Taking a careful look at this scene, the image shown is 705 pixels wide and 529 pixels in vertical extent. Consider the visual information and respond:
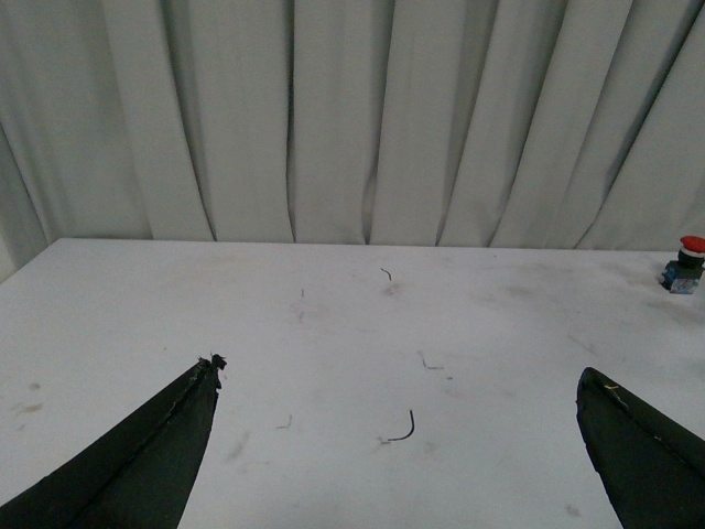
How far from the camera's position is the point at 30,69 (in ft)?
1.72

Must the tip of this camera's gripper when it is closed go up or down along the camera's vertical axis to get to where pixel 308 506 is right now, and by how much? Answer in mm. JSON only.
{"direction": "down", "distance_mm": 156}

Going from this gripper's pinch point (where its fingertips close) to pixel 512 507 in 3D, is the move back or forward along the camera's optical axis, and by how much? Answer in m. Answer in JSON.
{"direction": "forward", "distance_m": 0.235}

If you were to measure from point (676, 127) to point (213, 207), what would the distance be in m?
0.65

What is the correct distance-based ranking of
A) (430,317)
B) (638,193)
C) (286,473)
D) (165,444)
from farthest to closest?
(638,193) → (430,317) → (286,473) → (165,444)

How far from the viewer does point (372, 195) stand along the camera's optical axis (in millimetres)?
646

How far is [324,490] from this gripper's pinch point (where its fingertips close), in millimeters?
285

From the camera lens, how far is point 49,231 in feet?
2.14

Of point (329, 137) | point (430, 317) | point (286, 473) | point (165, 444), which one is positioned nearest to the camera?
point (165, 444)

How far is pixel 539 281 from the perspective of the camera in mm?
626

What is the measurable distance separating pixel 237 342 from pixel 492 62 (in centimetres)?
44.5

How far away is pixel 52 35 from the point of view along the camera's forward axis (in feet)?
1.67

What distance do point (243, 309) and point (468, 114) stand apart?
1.255 ft

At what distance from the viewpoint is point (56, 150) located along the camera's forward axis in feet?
1.93

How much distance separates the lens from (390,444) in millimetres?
381

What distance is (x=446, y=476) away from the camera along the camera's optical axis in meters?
0.36

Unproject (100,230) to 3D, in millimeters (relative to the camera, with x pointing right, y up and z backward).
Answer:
(-390, 62, -674)

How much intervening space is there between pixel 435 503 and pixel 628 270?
0.52m

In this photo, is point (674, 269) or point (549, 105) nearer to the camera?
point (549, 105)

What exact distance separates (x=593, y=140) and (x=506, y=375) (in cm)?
35.3

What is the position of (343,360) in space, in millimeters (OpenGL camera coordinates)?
(-10, -96, -472)

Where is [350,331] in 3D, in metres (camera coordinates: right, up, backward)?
(-0.002, -0.070, -0.515)

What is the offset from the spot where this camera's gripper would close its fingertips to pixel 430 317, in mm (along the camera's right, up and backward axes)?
(87, -37, -443)

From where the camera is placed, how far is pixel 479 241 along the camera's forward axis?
2.298 feet

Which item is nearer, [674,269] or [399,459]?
[399,459]

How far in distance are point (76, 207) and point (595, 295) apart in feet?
2.48
